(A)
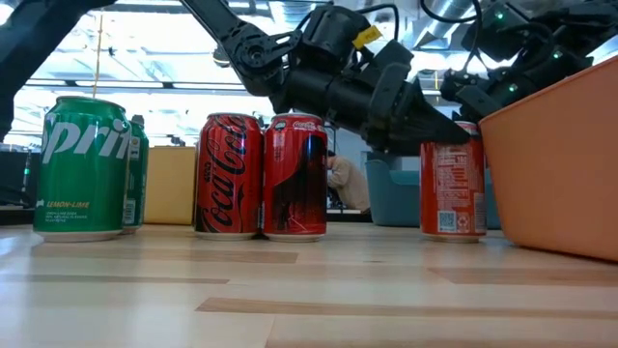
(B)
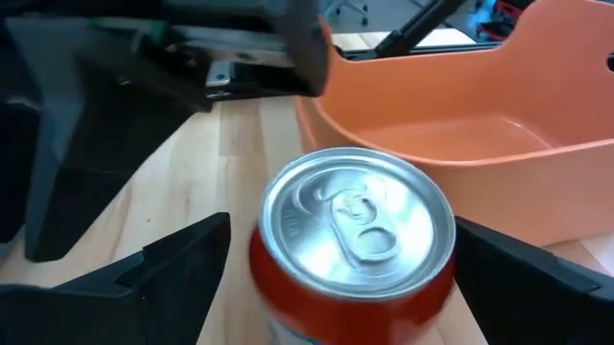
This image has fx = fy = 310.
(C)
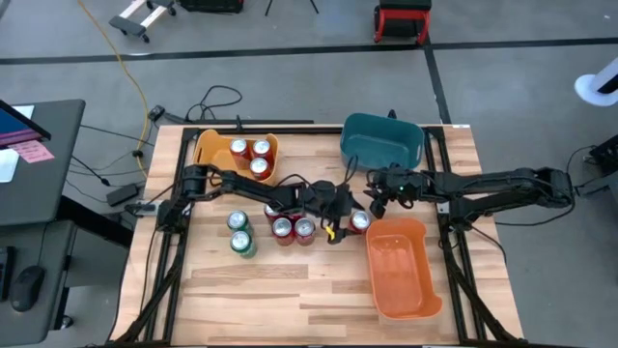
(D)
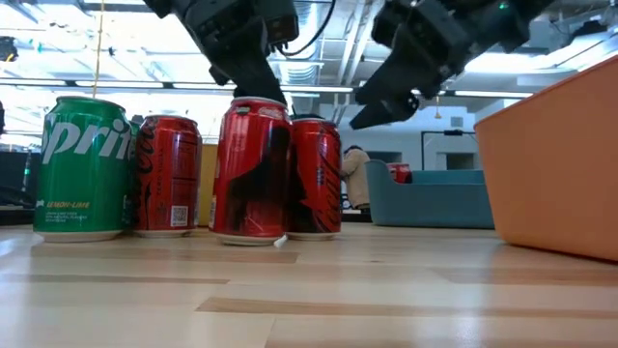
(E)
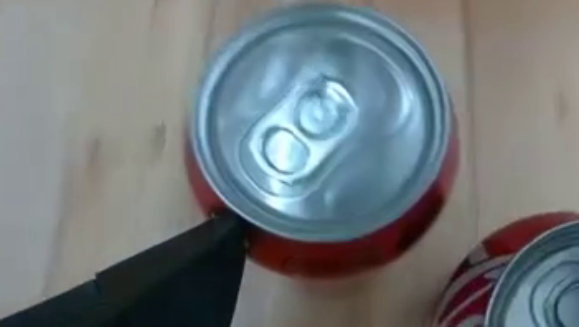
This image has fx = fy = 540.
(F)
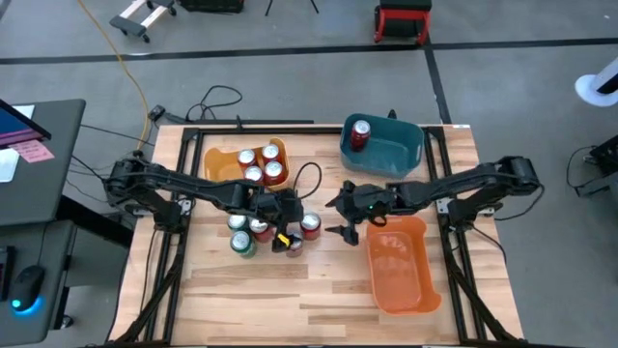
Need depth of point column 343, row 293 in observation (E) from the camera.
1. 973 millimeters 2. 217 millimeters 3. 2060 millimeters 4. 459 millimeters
2.
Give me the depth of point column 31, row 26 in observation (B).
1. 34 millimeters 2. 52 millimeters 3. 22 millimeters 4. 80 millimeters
4.
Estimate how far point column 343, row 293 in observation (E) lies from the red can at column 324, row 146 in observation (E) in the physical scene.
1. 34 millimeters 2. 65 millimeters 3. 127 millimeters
3.
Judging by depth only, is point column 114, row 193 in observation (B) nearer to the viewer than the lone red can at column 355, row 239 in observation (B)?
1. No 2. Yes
1.
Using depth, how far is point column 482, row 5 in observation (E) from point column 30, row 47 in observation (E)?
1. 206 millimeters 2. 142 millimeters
1.
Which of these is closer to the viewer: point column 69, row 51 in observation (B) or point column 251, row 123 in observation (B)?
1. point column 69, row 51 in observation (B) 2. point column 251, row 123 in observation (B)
1.
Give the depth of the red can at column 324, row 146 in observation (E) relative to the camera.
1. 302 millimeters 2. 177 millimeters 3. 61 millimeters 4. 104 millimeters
4.
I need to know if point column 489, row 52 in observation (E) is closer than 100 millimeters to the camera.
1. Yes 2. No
2.
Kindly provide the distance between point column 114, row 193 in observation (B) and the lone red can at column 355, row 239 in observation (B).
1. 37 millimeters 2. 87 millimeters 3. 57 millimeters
2.
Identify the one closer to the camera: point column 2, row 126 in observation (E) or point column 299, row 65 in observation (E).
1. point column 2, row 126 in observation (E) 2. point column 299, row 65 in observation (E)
2.
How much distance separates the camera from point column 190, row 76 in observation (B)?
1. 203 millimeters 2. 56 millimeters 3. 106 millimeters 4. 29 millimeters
3.
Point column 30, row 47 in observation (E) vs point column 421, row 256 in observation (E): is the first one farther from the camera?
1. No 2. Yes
2.
